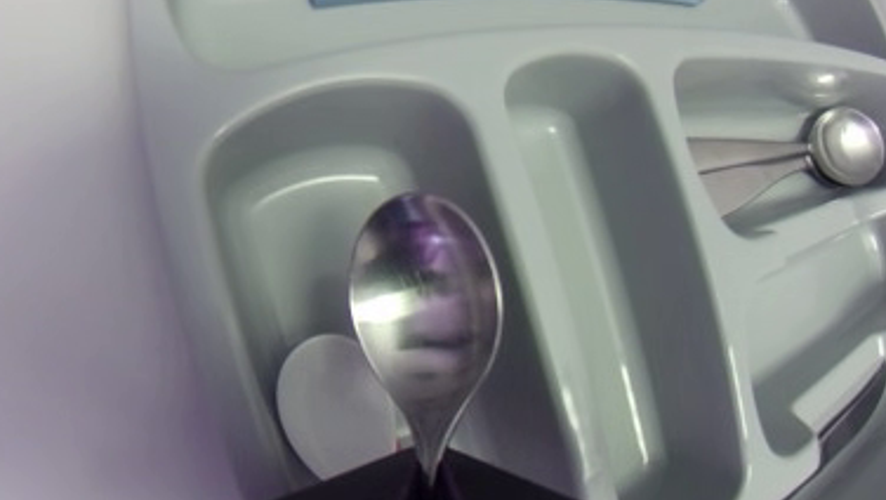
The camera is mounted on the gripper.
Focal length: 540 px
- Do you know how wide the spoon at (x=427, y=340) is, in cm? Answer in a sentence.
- The spoon at (x=427, y=340) is roughly 2.6cm across.
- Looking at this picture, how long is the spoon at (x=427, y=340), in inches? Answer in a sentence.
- From one end to the other, the spoon at (x=427, y=340) is roughly 1.6in.
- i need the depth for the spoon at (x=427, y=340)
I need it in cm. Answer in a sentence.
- The spoon at (x=427, y=340) appears at a camera distance of 9.5cm.
